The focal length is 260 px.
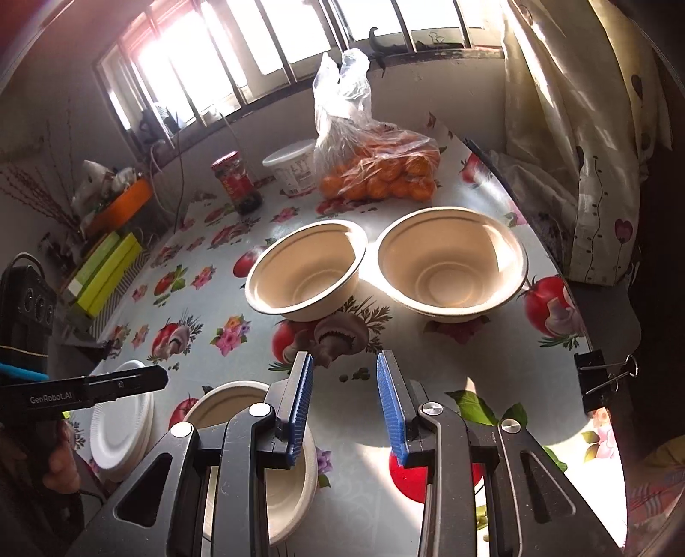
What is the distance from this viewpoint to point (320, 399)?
20.8 centimetres

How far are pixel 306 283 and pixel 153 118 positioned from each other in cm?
77.8

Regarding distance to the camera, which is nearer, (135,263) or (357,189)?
(357,189)

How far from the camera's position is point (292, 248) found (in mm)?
305

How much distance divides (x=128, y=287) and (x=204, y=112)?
0.538 m

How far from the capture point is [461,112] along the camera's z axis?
46.0 cm

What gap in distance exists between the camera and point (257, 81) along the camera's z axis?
1.576 ft

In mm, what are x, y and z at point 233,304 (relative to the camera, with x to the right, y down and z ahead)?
(-146, 18, 333)

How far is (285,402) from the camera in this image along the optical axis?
8.4cm

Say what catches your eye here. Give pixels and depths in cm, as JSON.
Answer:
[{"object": "tablecloth", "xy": [450, 386], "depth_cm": 17.9}]

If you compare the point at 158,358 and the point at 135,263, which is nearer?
the point at 158,358

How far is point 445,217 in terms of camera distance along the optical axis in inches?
9.52

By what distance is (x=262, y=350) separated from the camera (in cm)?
26.4

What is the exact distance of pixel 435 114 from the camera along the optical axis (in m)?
0.479

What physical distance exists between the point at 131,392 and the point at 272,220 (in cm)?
39.3

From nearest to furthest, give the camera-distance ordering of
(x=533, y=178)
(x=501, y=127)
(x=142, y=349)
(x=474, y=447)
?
(x=474, y=447)
(x=142, y=349)
(x=533, y=178)
(x=501, y=127)

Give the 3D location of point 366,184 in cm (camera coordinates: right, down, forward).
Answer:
(3.7, -16.4, 38.1)

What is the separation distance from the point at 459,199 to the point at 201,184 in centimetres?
71.3
